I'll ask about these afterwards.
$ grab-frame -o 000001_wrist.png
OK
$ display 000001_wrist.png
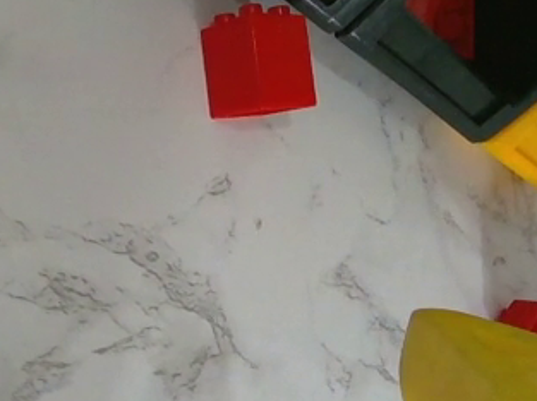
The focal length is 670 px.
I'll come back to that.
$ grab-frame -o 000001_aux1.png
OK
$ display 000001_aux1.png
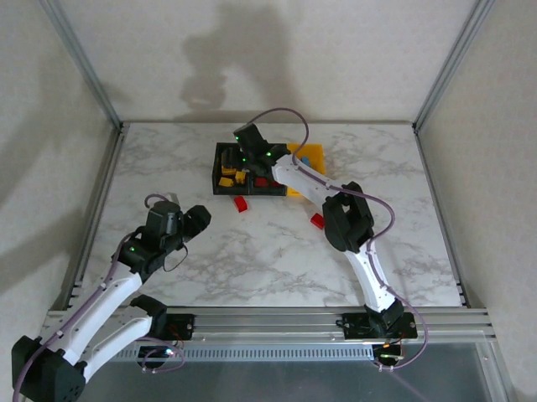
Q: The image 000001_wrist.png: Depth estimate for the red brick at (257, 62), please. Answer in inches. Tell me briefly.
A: 10.3 inches or so.
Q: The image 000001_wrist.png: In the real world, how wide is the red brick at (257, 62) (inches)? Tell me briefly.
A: Around 1.7 inches, I'd say.
